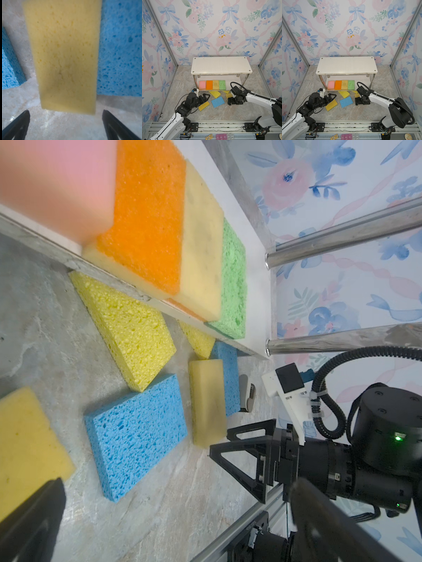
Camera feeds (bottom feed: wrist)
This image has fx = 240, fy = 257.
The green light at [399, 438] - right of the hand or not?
Yes.
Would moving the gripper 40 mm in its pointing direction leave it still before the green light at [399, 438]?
Yes.
